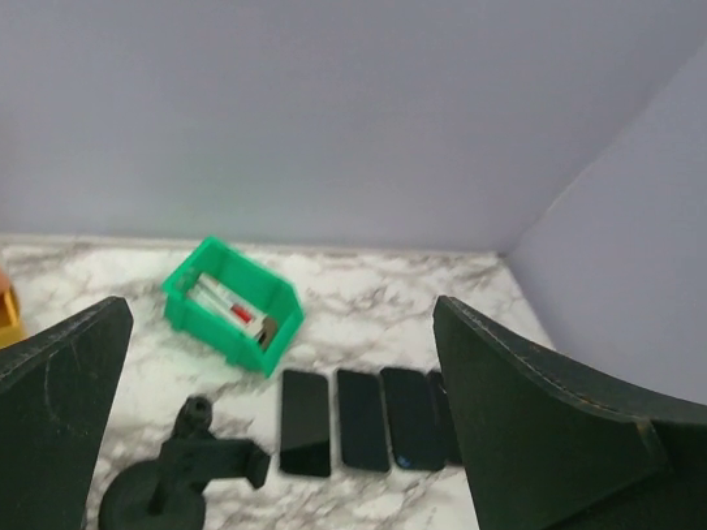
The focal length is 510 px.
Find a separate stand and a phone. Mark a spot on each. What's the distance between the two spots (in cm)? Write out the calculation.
Separate stand: pixel (154, 503), depth ≈ 52.4 cm
Phone: pixel (362, 435), depth ≈ 68.4 cm
Difference in the image plane ≈ 23.4 cm
Depth difference = 68.4 − 52.4 = 16.0 cm
Distance = √(difference in the image plane² + depth difference²) = √(23.4² + 16.0²) = 28.3 cm
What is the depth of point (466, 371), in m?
0.121
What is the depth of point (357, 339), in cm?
80.2
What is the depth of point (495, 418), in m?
0.104
